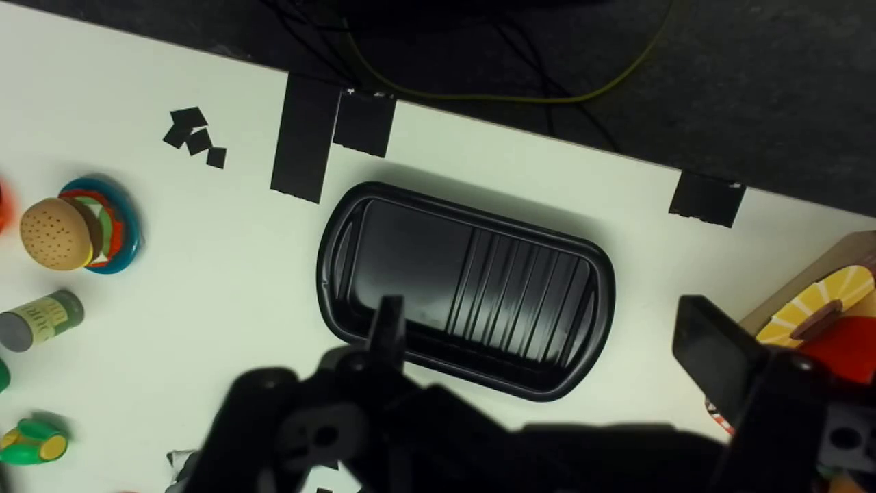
### After a left-right mirror of this image, would the toy burger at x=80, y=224 sit in the left or right half?
A. left
B. right
B

### If the toy burger were slid sideways to the nearer side edge of the photo, which edge would it reach, left or right?
A. right
B. left
B

### In a left-right mirrored copy of this photo, which side shows the blue plate at x=83, y=183, left or right?
A. right
B. left
A

